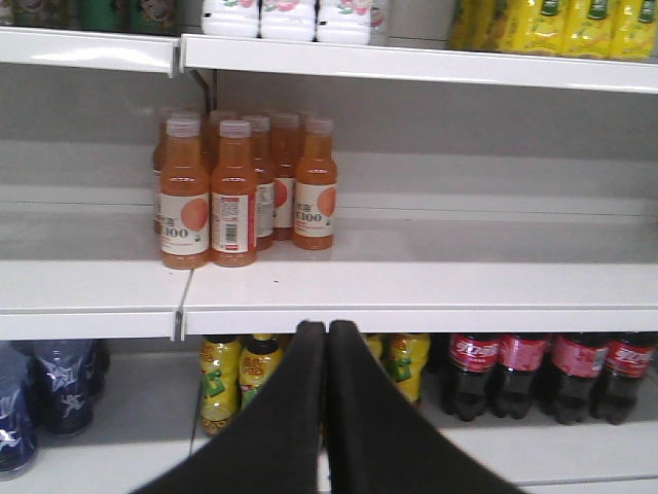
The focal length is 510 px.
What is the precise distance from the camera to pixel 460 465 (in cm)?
6.5

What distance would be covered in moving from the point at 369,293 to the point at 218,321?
0.195 m

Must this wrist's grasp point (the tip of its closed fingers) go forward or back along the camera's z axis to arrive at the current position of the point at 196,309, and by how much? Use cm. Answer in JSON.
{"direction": "forward", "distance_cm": 47.9}

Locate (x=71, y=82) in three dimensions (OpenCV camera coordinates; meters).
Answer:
(-0.401, -0.235, 0.809)

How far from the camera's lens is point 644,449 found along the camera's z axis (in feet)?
2.787

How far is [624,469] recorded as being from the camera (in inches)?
31.71

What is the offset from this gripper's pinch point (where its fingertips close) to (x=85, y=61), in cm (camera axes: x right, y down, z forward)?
(-22.2, -18.7, 35.3)

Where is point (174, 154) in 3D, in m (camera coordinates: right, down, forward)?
(-0.193, -0.097, 0.648)

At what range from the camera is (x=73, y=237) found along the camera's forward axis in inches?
30.28

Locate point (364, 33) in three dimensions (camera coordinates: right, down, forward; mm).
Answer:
(44, -229, 589)

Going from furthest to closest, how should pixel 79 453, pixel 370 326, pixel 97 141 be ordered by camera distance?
1. pixel 97 141
2. pixel 79 453
3. pixel 370 326

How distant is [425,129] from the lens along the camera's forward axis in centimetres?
90.9

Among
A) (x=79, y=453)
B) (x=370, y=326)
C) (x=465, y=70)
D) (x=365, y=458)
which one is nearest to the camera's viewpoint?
(x=365, y=458)

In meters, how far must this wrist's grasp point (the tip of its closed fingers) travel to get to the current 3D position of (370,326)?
0.519

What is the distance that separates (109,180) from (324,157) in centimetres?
38.2

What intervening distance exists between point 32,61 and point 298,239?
425 mm

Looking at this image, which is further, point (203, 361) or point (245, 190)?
point (203, 361)

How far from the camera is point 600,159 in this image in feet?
3.179

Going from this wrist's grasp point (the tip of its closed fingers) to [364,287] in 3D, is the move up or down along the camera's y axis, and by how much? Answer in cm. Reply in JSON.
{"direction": "down", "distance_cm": 4.5}

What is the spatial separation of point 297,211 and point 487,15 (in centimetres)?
38.4

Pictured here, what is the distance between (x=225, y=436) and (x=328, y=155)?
0.699 m

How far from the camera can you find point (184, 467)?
0.208 ft

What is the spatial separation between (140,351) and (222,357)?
324 mm

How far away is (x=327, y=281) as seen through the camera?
689 millimetres

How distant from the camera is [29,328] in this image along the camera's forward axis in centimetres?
56.7

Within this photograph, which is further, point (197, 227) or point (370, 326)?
point (197, 227)

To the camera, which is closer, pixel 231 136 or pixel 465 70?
pixel 465 70
